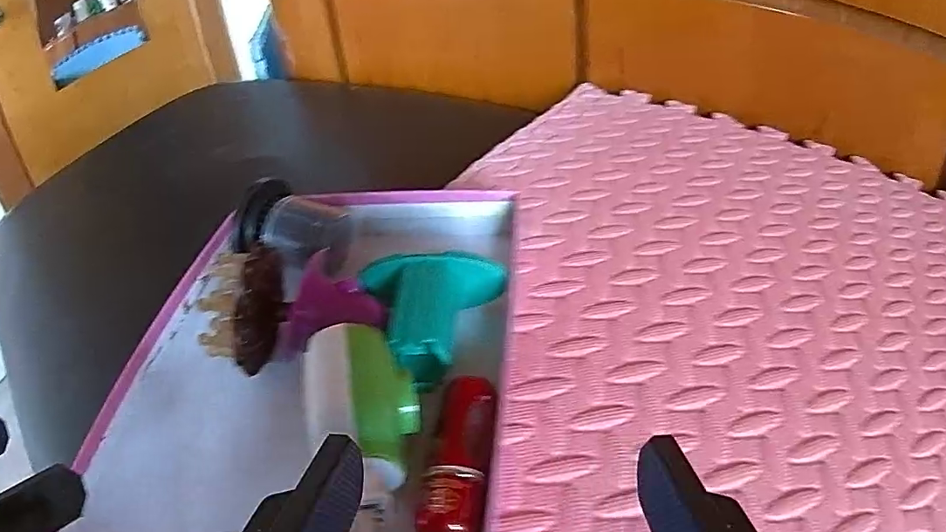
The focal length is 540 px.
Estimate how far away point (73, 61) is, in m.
1.45
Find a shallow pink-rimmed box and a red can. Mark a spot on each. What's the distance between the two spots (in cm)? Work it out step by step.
Shallow pink-rimmed box: pixel (188, 444), depth ≈ 22.3 cm
Red can: pixel (455, 480), depth ≈ 18.4 cm
Difference in the image plane ≈ 13.6 cm
Depth difference = 22.3 - 18.4 = 3.9 cm
Total distance = sqrt(difference in the image plane^2 + depth difference^2) = sqrt(13.6^2 + 3.9^2) = 14.1 cm
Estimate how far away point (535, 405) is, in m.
0.24
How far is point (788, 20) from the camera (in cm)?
36.5
